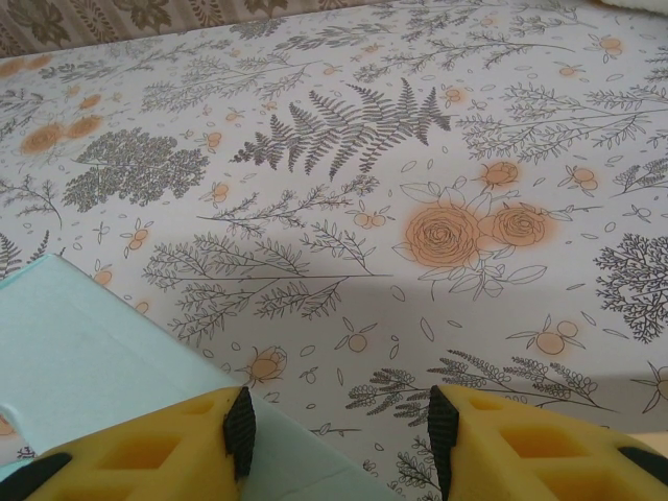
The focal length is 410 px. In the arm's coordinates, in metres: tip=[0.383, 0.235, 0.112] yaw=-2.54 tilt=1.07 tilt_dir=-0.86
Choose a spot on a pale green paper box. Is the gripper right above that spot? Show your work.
Pale green paper box: pixel (87, 365)
Spot straight below the gripper: (388, 465)
Offset right in the image ~ -0.073 m
Offset up in the image ~ 0.016 m
Image right, in the arm's axes = (cos(yaw), sin(yaw)) = (cos(-2.54), sin(-2.54)) = (-0.824, -0.566)
Image up, in the arm's axes = (-sin(yaw), cos(yaw)) = (0.566, -0.824)
Move = offset right * image right + offset up * image up = -0.073 * (-0.824, -0.566) + 0.016 * (0.566, -0.824) = (0.069, 0.028) m
Target = tip + move = (0.383, 0.235) + (0.069, 0.028) = (0.452, 0.263) m
Distance to move = sqrt(0.069**2 + 0.028**2) = 0.074 m
Lined up (within 0.02 m)? 0.074 >= 0.02, so no
